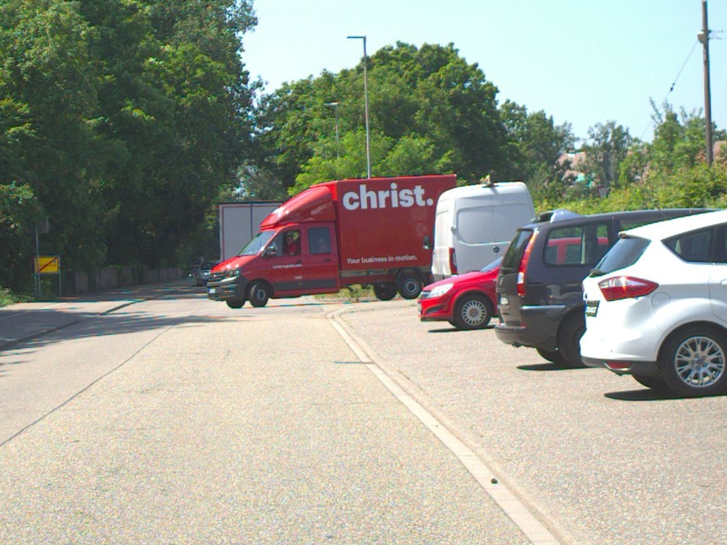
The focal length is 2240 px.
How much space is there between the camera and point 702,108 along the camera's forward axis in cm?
7693

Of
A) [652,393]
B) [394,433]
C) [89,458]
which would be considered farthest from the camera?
[652,393]

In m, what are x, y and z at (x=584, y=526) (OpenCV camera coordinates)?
(1.14, 1.31, 11.72)

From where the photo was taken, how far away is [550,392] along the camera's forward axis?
2154 centimetres

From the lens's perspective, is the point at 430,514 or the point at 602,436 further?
the point at 602,436

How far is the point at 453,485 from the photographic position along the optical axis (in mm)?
13891

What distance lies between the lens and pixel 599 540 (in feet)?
36.7

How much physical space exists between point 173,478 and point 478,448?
8.98 feet

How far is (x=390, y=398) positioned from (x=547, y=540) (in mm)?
11108

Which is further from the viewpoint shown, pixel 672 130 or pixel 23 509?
pixel 672 130

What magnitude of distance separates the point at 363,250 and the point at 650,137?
62.9 ft

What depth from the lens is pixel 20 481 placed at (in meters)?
14.7

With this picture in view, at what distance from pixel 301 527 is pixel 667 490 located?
7.96ft

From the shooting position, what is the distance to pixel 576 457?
15.1 m

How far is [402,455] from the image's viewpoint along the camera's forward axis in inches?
626

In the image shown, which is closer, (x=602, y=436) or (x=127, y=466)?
(x=127, y=466)

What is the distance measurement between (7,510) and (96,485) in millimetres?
1258

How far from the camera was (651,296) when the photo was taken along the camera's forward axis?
64.1 ft

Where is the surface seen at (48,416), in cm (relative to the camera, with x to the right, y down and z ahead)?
(-295, 134, 2091)

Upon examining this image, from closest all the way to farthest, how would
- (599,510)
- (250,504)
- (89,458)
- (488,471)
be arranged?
(599,510)
(250,504)
(488,471)
(89,458)

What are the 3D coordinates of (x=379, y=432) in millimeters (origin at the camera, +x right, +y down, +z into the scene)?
(127, 1268, 17859)

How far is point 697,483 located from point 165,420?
290 inches

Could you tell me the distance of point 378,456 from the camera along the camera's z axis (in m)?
15.9
